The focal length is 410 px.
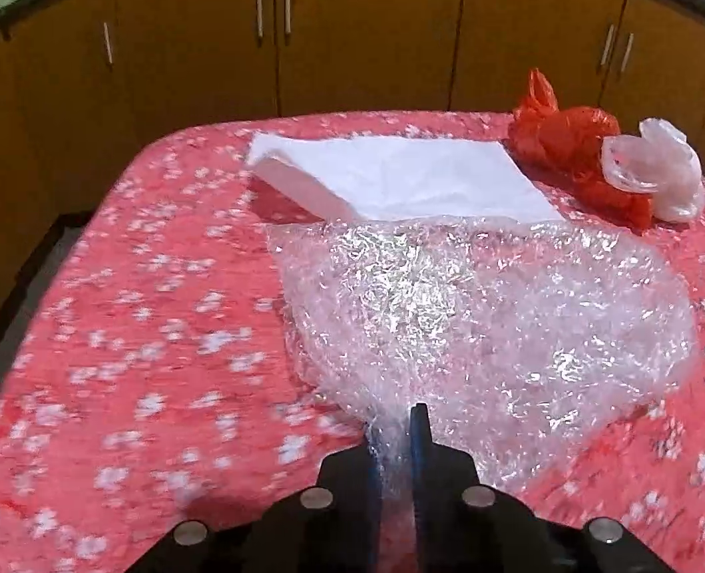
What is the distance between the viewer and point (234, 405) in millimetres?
145

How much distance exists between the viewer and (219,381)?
15.2 centimetres

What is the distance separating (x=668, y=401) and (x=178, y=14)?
100.7 centimetres

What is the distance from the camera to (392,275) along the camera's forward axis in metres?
0.16

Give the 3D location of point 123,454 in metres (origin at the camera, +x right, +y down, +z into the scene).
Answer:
(-0.089, 0.061, 0.128)

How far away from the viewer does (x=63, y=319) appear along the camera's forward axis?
178mm

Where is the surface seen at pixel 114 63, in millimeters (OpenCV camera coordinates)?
(-583, -538, 756)

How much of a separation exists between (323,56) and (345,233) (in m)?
0.78

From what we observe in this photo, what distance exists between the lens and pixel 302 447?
0.13 m

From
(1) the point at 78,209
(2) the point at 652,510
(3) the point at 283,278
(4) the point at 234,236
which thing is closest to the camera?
(2) the point at 652,510

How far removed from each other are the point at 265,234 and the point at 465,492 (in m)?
0.17

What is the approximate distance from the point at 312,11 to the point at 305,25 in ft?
0.11

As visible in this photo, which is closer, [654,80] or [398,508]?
[398,508]

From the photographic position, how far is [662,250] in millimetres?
209

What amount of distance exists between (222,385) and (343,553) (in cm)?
10.1

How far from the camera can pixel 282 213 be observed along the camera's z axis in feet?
0.76

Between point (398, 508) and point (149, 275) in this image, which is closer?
point (398, 508)

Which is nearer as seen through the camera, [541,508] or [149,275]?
[541,508]

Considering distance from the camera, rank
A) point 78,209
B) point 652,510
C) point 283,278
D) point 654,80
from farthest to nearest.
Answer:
point 78,209, point 654,80, point 283,278, point 652,510

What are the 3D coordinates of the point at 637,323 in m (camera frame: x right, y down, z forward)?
(0.108, 0.013, 0.129)

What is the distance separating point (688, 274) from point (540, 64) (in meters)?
0.79

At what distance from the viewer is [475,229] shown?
0.566 ft

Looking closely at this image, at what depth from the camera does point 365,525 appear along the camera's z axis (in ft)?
0.23
